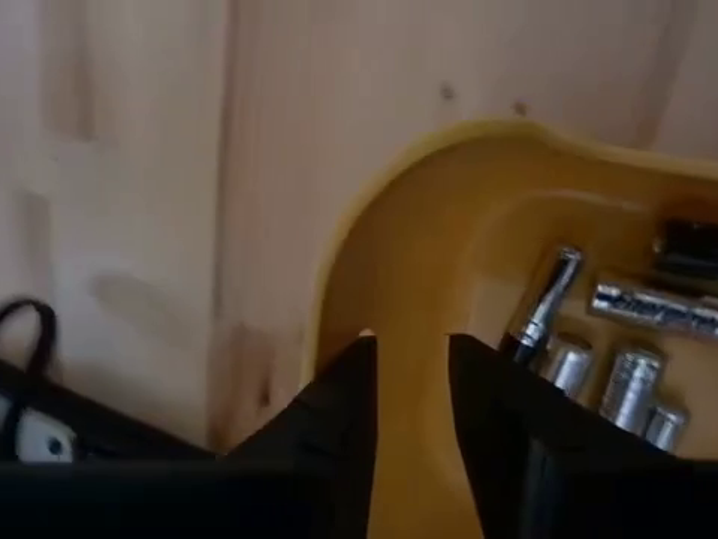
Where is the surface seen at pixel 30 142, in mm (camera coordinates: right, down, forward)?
(-146, -56, 215)

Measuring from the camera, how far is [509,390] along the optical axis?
3.01 inches

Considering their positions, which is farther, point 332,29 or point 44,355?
point 44,355

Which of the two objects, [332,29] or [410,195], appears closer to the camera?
[410,195]

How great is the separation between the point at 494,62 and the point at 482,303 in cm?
7.1

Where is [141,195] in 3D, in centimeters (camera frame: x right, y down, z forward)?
(-8.9, -3.0, 19.9)

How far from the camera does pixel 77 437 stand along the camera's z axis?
0.22 meters

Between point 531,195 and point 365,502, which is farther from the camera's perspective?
point 531,195

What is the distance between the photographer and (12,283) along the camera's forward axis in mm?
246

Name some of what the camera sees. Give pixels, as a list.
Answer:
- yellow tray [389, 210]

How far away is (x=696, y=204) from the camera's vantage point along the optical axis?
125 mm

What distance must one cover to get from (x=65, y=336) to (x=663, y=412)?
257mm

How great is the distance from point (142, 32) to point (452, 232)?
0.14 m

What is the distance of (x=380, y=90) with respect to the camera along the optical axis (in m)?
0.15

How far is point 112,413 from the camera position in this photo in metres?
0.24

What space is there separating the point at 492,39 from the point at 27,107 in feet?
0.64

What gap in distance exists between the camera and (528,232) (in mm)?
142

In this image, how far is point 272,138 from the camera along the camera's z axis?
0.17 metres
